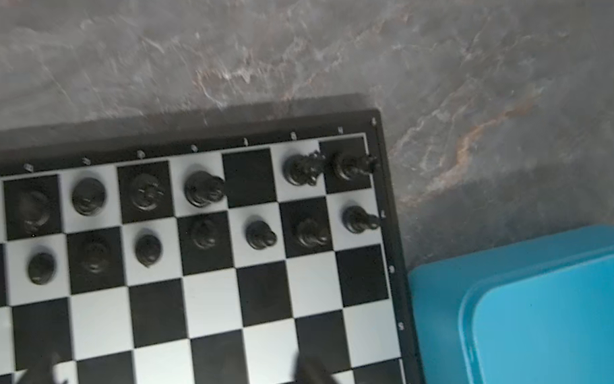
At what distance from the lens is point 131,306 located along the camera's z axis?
24.7 cm

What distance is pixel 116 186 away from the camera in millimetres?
242

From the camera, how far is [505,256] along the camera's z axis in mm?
340

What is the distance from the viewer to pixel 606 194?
1.341 feet

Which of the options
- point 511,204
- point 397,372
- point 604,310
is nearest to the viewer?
point 397,372

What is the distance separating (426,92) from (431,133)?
0.089 ft

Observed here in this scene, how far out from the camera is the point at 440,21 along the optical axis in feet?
1.163

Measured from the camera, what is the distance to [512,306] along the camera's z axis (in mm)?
370

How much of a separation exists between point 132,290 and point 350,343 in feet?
0.439

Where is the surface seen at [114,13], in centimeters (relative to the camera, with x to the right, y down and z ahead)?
(-11.9, -10.4, 25.5)

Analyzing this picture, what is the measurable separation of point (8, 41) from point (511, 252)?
342 millimetres

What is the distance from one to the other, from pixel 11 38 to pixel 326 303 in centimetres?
24.2

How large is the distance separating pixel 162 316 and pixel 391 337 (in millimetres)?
141

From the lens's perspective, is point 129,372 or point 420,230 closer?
point 129,372

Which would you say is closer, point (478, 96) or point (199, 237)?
point (199, 237)

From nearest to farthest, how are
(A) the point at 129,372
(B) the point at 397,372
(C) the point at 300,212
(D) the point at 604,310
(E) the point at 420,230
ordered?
(A) the point at 129,372, (C) the point at 300,212, (B) the point at 397,372, (E) the point at 420,230, (D) the point at 604,310

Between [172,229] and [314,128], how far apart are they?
10.5cm

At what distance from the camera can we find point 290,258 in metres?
0.287

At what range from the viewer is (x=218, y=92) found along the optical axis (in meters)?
0.284

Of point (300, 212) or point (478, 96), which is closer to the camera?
point (300, 212)

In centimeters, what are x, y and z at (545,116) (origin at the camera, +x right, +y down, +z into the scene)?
(16.5, -5.6, 38.9)

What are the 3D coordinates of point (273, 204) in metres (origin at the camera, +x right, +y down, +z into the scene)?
(-0.022, 0.006, 0.282)

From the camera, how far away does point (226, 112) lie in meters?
0.287
